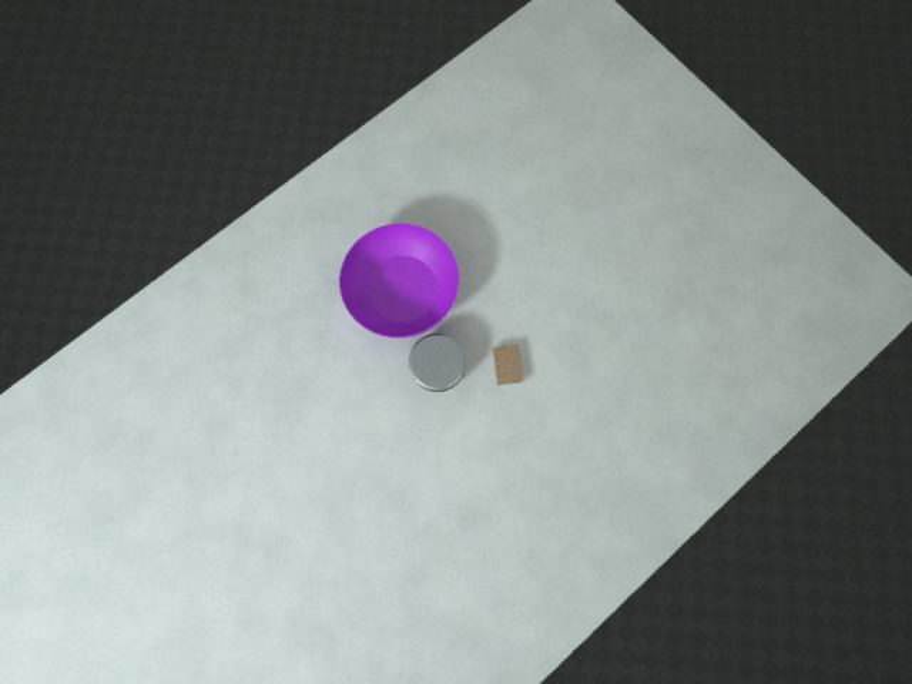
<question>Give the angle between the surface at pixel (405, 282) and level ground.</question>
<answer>0 degrees</answer>
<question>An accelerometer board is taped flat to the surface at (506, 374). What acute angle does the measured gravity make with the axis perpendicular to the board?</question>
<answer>0 degrees</answer>
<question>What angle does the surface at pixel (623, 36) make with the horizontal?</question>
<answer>0 degrees</answer>
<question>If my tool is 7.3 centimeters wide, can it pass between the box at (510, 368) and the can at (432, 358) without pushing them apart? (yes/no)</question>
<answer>no</answer>
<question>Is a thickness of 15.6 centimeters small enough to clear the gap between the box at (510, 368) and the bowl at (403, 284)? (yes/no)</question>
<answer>no</answer>
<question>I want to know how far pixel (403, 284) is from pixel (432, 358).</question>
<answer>13.5 centimeters</answer>
